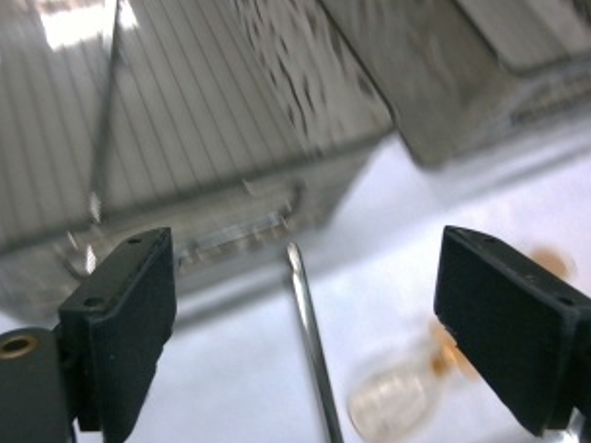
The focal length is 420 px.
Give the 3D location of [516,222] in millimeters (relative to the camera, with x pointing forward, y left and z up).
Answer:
(231, -117, -1)

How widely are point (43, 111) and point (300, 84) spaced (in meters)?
0.131

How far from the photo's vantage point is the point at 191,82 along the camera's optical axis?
231 mm

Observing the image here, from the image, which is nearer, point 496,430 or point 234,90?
point 496,430

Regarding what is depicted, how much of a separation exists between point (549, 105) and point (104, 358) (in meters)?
0.239

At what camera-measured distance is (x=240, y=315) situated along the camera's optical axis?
0.606 feet

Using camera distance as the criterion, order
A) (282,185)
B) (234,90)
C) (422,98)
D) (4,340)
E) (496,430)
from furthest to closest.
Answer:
(234,90)
(422,98)
(496,430)
(282,185)
(4,340)

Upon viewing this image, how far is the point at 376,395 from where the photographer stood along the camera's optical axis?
0.181 meters

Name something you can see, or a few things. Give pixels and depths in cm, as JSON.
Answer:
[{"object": "loose metal chopstick", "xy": [310, 342], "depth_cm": 18.6}]

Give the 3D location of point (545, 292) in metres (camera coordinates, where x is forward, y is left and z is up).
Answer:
(0.070, -0.040, -0.012)

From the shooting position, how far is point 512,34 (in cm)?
29.1

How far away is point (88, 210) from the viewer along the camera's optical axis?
19.1cm

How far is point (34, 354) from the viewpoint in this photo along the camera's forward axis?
2.32 inches

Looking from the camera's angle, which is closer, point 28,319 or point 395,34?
point 28,319

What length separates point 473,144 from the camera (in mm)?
221

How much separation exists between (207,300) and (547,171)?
204 mm

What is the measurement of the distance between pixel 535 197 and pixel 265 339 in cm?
17.0

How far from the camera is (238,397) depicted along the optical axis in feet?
0.561
